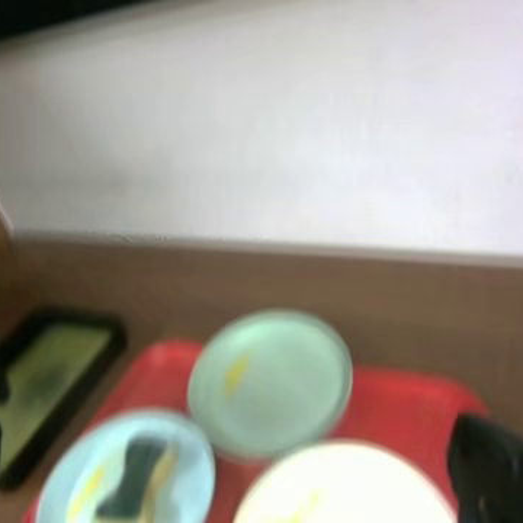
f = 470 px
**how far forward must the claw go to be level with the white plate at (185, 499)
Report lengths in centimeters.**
25.0 cm

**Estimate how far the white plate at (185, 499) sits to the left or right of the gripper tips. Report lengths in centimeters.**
3.7 cm to the left

